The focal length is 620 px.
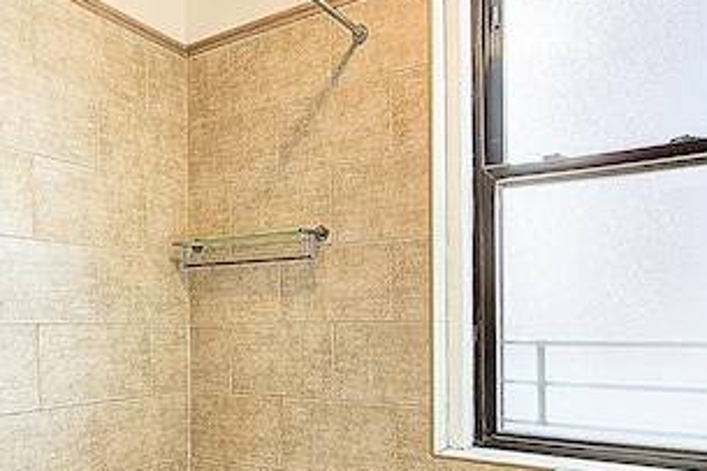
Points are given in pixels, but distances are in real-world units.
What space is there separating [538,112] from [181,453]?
1.69 meters

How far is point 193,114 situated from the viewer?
2.43 meters

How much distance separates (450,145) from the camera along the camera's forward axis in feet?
6.51

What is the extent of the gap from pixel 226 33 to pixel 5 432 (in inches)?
60.6

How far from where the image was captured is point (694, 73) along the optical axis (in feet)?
5.85

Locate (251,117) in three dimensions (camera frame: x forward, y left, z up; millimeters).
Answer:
(2278, 364, 399)

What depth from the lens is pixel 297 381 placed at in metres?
2.05

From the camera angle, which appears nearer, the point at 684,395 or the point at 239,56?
the point at 684,395

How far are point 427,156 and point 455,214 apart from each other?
19 centimetres

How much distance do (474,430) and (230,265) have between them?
100 centimetres

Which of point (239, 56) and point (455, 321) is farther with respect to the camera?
point (239, 56)

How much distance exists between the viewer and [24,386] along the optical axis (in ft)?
5.64

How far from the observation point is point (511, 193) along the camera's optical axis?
1.97 metres

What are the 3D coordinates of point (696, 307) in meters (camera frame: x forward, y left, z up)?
(1.68, -0.91, -0.20)

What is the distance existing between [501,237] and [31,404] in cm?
149

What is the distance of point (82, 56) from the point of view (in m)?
2.05

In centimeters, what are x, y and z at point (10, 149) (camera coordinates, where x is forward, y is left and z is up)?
(179, 97, 23)

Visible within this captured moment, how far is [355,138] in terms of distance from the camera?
2054 millimetres

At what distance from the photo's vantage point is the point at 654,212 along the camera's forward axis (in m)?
1.77

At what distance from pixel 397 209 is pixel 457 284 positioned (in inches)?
11.5
